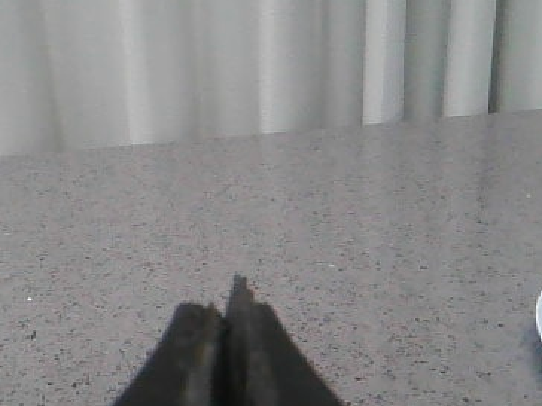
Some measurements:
Operator: In this image, which is closer: point (192, 374) or point (486, 27)?
Robot: Point (192, 374).
Operator: depth of point (416, 397)
(Unit: inches)
Robot: Approximately 14.6 inches.
Operator: Estimate, in the real 3D scene, the distance from point (188, 52) to point (192, 374). (Unit: inches)
Robot: Approximately 25.5 inches.
Operator: Using depth, how far is point (93, 149) from point (213, 333) (inches)?
Robot: Approximately 25.4 inches.
Operator: Please determine how far apart point (9, 127) and point (486, 27) are. (Unit: inches)
Robot: Approximately 19.1 inches.
Operator: What's the range from the camera to point (188, 52) (inches)?
Robot: Approximately 28.2 inches.
Operator: Could you estimate how far point (93, 149) is from the camera (inches)?
Robot: Approximately 28.5 inches.
Operator: Figure out whether point (9, 127) or point (213, 333) is nearer the camera.
Robot: Point (213, 333).
